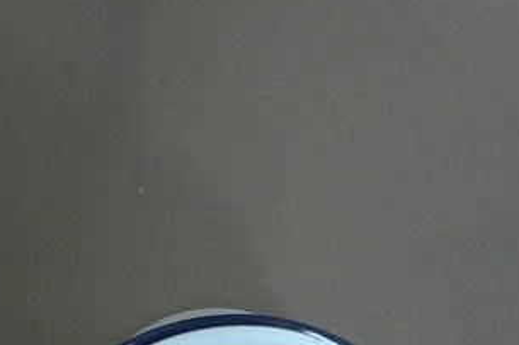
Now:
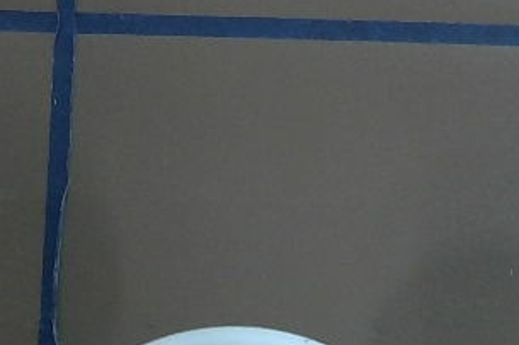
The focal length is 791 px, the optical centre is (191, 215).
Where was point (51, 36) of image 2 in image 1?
out of view
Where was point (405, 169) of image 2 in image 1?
[33, 44]
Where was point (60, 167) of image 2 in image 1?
out of view
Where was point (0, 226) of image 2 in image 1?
out of view
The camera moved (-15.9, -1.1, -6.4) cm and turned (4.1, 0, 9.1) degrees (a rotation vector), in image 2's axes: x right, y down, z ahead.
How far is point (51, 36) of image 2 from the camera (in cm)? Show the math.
In image 1: out of view, so can't triangulate
Estimated depth ≈ 35.5 cm
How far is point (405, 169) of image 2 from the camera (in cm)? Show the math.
In image 1: (33, 44)
Lens distortion: small
Without the rotation = (33, 44) rotated by (-4.1, 0, -9.1) degrees = (15, 129)
Parallax in x = 15 − 405 = -390 px
Pixels from centre = 15 − 191 = -176 px
Depth = (focal length × move right − pixels from centre × move ahead) / parallax = (791 × (-15.9) − (-176) × (-6.4)) / (-390) = (-12576.9 − 1126.4) / (-390) = -13703.3 / (-390) = 35.1 cm
